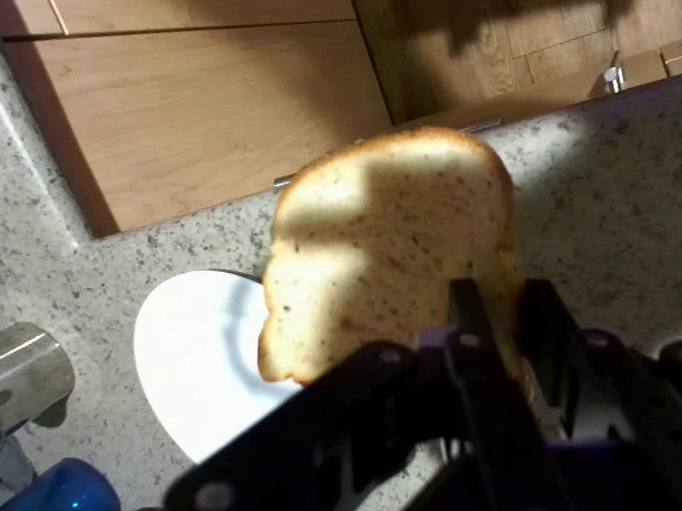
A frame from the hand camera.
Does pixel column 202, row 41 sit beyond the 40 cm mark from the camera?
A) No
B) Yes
B
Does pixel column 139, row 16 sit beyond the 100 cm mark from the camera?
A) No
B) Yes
A
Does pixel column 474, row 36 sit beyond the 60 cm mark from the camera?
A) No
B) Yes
B
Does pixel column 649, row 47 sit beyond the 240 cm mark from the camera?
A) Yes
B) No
B
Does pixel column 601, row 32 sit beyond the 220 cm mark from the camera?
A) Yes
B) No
B
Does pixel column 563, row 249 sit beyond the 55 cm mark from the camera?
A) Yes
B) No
B
